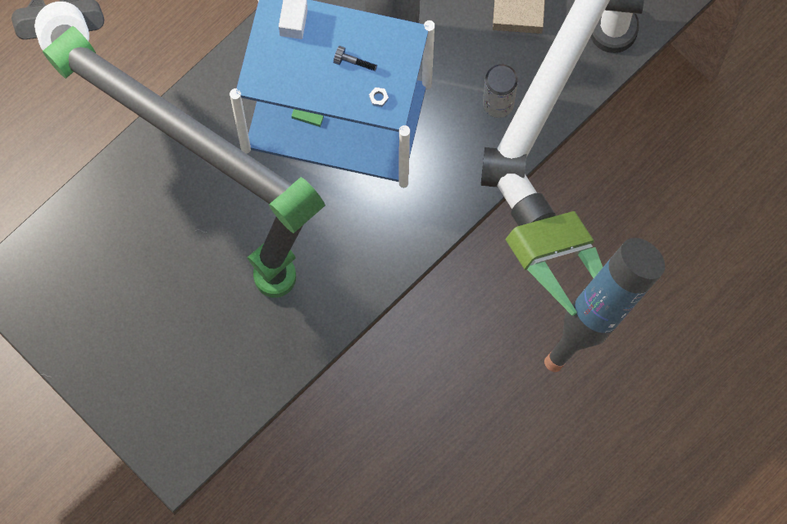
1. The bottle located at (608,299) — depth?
Approx. 3.99 m
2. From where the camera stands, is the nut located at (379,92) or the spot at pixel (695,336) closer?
The nut located at (379,92)
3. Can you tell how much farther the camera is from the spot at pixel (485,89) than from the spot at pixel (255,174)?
Approx. 0.66 m
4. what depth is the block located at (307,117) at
Approx. 4.33 m
